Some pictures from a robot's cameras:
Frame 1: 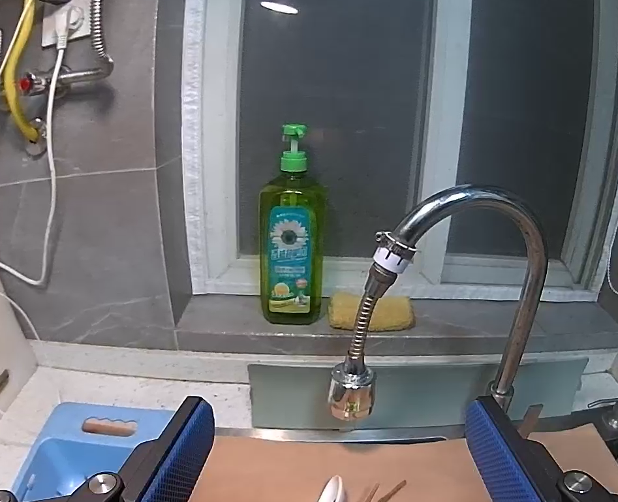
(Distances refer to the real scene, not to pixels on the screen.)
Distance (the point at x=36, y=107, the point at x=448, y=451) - 70.9 cm
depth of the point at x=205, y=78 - 55.5 cm
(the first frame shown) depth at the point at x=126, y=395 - 54.3 cm
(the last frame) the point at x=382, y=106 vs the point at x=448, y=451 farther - The point at x=382, y=106
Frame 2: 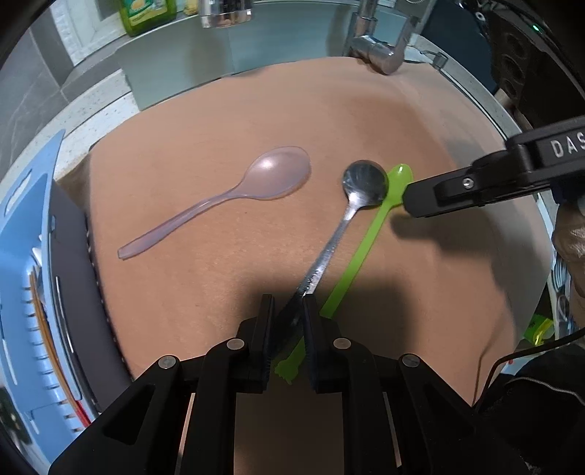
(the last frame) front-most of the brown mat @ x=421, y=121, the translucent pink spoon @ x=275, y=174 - The translucent pink spoon
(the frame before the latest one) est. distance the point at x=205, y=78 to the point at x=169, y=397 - 47.8 cm
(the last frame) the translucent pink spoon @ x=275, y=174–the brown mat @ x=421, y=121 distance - 17.8 cm
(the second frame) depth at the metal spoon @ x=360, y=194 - 14.4 cm
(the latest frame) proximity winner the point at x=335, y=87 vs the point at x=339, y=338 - The point at x=339, y=338
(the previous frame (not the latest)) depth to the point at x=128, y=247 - 52.2 cm
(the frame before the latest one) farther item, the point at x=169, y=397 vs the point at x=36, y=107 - The point at x=169, y=397
